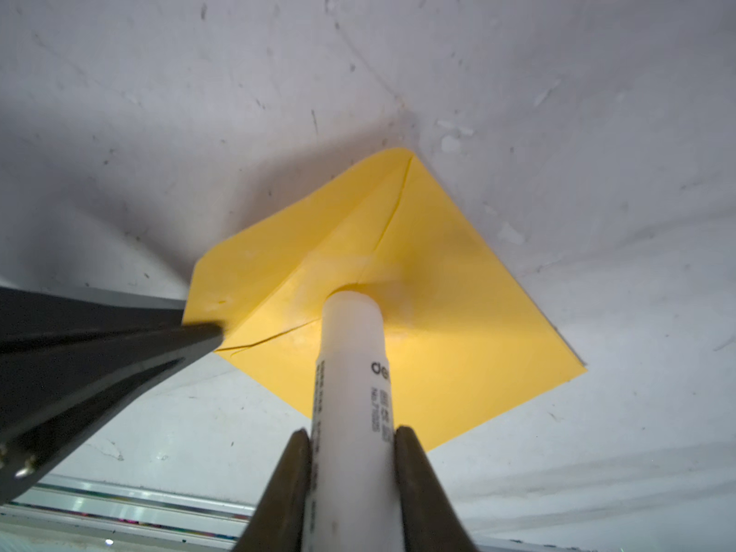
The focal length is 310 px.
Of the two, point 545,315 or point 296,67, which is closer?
point 296,67

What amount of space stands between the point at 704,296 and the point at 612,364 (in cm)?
3.7

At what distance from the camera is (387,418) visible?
90mm

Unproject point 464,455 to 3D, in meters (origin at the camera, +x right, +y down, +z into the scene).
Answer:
(0.048, 0.085, 0.163)

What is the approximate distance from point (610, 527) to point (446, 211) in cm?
21.0

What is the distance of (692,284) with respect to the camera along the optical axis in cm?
11.5

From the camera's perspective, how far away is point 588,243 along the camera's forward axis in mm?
108

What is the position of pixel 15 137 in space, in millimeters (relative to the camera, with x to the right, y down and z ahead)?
(-116, -43, 94)

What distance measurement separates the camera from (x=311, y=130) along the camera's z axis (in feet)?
0.303

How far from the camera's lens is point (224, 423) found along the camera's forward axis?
0.158 metres

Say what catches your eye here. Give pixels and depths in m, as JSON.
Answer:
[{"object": "yellow envelope", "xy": [463, 310], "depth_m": 0.121}, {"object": "white glue stick", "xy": [351, 343], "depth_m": 0.100}]

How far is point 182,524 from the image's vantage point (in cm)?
21.4

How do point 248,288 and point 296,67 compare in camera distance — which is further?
point 248,288

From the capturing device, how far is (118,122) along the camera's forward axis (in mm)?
91

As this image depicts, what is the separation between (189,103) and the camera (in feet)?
0.291

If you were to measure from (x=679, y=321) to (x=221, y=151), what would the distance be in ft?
0.565

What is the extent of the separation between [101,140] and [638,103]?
0.161 meters

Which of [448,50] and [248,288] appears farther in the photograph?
[248,288]
